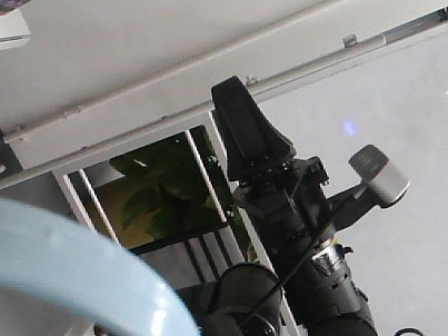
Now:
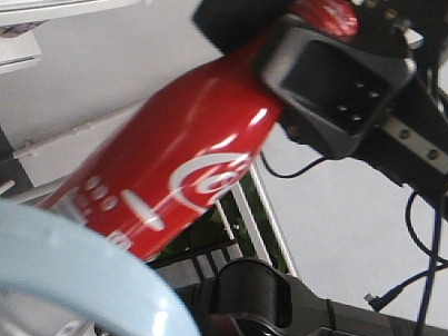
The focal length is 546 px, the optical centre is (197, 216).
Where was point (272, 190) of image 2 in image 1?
hidden
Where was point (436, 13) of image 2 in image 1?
moved
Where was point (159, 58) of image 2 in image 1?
[150, 39]
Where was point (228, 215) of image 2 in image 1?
[221, 199]
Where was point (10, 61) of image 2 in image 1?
out of view
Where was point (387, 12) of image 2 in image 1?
moved
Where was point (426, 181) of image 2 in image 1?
moved
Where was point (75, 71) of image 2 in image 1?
[65, 53]
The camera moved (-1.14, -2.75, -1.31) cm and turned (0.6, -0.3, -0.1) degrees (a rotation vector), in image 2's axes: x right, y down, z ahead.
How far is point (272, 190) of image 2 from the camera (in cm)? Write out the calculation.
Match in image 1: hidden, so can't triangulate
Depth ≈ 114.9 cm
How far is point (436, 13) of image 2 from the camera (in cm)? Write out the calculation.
Match in image 1: it moved, so can't triangulate
Depth ≈ 31.7 cm
